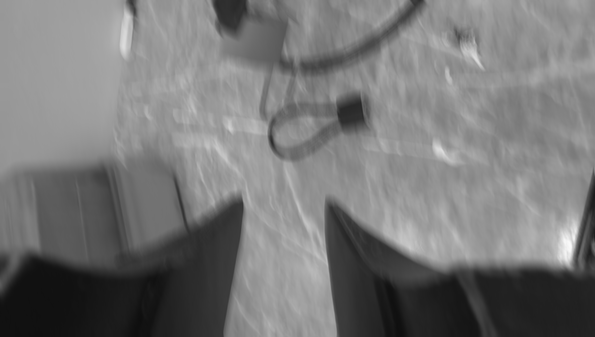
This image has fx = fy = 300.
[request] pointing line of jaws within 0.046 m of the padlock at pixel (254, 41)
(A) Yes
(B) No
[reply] (A) Yes
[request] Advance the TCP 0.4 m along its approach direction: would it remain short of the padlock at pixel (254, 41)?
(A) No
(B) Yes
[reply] (A) No
